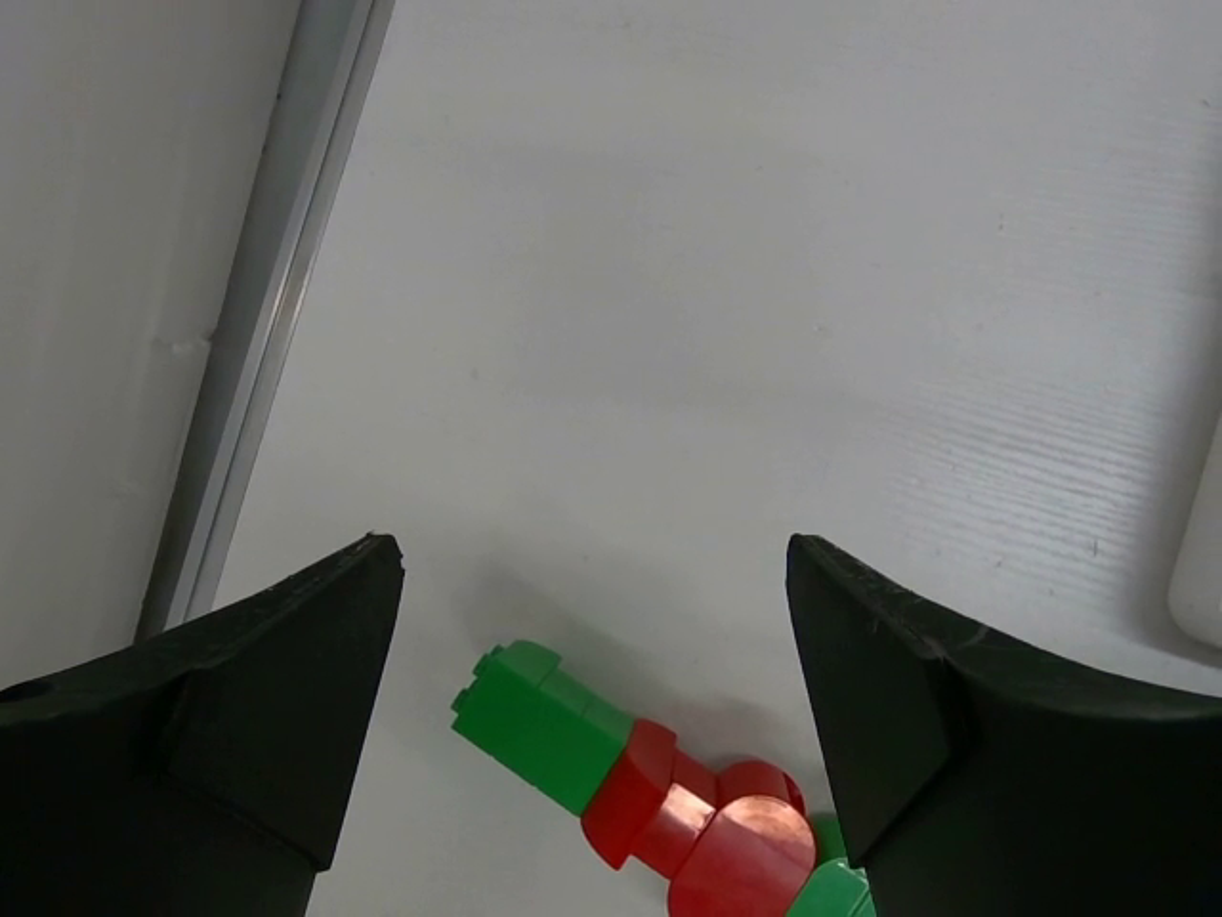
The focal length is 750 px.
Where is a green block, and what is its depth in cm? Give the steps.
Pixel: (524, 711)
Edges: (475, 671), (611, 767)
Size in pixels = √((611 - 475)² + (767 - 671)²) = 166 px
Actual size ≈ 6.1 cm
Distance from the camera = focal length · actual size / size in pixels = 750 · 6.1 / 166 = 27.6 cm
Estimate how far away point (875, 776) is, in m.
0.098
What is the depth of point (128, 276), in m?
0.382
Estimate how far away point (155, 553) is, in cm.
44.4
